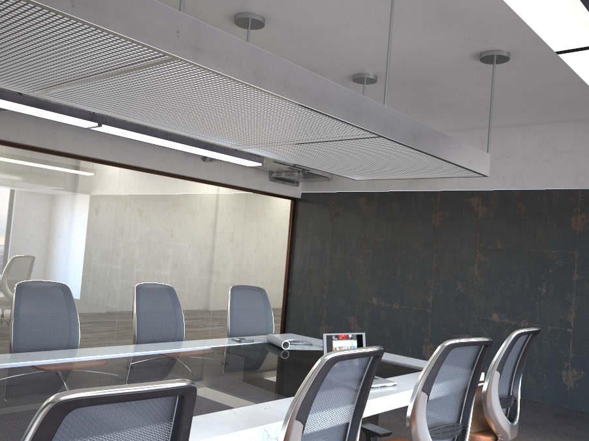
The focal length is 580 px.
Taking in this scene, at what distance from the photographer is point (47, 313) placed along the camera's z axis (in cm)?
401

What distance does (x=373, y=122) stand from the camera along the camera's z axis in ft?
11.8

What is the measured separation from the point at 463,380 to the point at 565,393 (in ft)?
14.4

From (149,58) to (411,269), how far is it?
616cm

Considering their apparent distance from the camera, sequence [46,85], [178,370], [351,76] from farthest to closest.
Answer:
[351,76] > [178,370] > [46,85]

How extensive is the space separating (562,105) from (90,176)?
213 inches

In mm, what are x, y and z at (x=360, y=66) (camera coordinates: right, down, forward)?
(629, -1480, 5574)

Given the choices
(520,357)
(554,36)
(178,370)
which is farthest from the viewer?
(520,357)

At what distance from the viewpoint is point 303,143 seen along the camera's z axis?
4.15 meters

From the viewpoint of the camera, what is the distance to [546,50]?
4813 millimetres

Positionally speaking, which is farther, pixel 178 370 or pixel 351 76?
pixel 351 76

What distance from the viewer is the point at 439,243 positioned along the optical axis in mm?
7893

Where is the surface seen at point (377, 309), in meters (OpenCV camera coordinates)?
(1.21, 1.30, 8.42)

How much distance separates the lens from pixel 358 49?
5.13 m

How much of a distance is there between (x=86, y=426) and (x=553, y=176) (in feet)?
22.2

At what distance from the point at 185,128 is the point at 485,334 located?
503 cm

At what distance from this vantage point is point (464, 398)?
3.12 meters

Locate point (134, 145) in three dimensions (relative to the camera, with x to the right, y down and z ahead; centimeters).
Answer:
(-198, -93, 720)

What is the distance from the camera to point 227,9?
4.51 m

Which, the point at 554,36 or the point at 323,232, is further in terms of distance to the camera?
the point at 323,232

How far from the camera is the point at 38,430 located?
1267 millimetres

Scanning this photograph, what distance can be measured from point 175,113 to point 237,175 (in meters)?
4.91

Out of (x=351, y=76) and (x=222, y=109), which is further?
(x=351, y=76)
